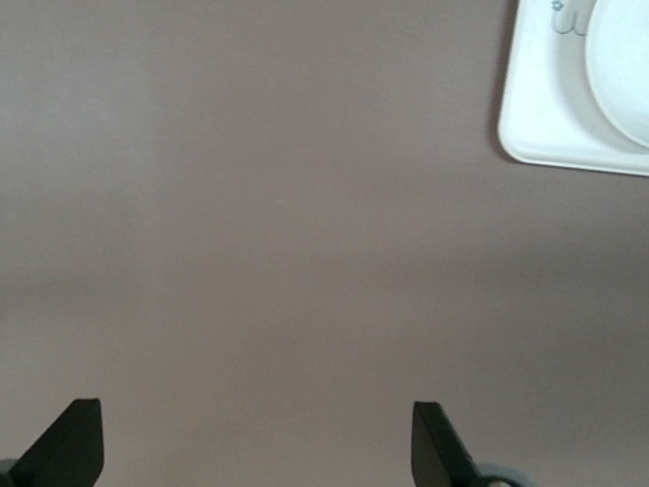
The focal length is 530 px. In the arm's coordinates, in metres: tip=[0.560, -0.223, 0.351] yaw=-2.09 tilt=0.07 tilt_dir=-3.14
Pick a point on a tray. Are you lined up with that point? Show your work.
Tray: at (525, 91)
Where the gripper would land: (267, 244)
Offset right in the picture ≈ 0.247 m
Offset up in the picture ≈ 0.141 m
Picture right, in the arm's axes = (cos(yaw), sin(yaw)) = (cos(-2.09), sin(-2.09)) = (-0.496, -0.868)
Picture up, in the arm's axes = (-sin(yaw), cos(yaw)) = (0.868, -0.496)
Move = offset right × picture right + offset up × picture up = 0.247 × (-0.496, -0.868) + 0.141 × (0.868, -0.496) = (0.000, -0.284) m
Target = tip + move = (0.560, -0.223) + (0.000, -0.284) = (0.560, -0.507) m
Distance to move = √(0.000² + (-0.284)²) = 0.284 m
Lined up (within 0.02 m)? 0.284 ≥ 0.02, so no
